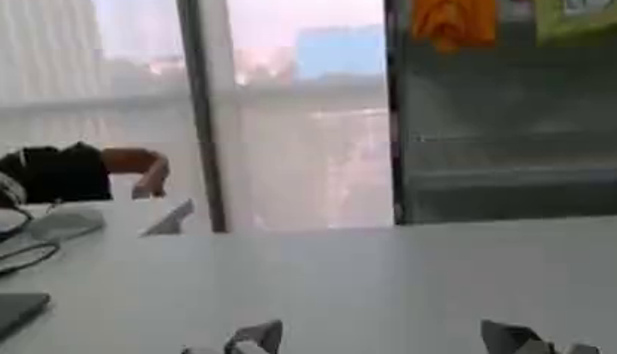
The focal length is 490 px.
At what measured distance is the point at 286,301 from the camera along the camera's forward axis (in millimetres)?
450

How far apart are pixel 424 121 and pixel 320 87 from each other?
448 mm

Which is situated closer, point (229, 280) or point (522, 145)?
point (229, 280)

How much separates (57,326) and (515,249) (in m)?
0.457

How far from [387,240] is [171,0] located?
155.8cm

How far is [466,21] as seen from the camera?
41.32 inches

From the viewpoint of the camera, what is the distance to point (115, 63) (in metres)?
1.938

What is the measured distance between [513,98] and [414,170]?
19.61 inches

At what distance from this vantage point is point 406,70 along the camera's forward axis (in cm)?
148.2

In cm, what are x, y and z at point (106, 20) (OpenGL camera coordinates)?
(-73.5, 57.1, -191.0)

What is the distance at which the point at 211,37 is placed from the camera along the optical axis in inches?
72.23

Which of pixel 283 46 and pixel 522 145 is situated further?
pixel 283 46

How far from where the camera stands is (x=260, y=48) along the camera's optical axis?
180.6 centimetres

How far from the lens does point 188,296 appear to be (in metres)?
0.485

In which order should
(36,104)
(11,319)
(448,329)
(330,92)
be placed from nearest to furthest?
(448,329)
(11,319)
(330,92)
(36,104)

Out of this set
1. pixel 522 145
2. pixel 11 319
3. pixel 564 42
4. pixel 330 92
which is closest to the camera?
pixel 11 319

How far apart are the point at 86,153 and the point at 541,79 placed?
150.1 cm

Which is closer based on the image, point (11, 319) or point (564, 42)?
point (11, 319)

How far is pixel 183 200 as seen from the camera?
866 mm

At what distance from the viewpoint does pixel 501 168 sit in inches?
43.43

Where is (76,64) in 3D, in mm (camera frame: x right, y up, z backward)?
(-872, 421, -1971)

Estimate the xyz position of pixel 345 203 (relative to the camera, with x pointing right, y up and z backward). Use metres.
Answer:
(0.145, -0.100, -1.859)

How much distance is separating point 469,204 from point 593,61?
55.0 centimetres
